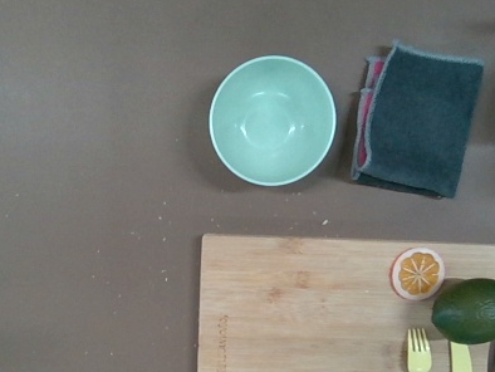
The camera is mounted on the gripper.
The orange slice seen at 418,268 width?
Approx. 5.6 cm
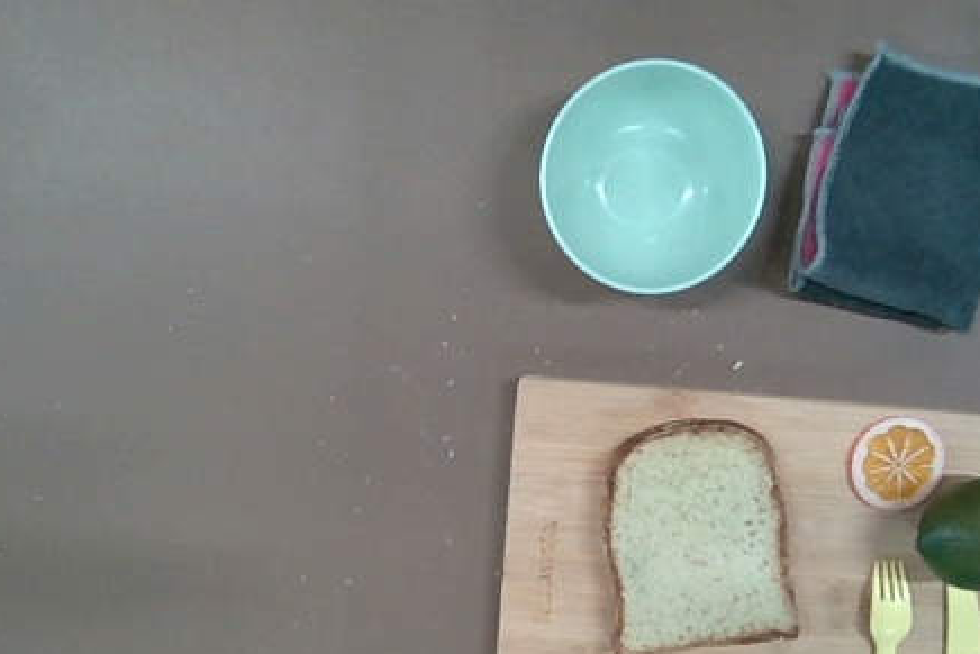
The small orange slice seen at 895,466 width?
Approx. 5.7 cm
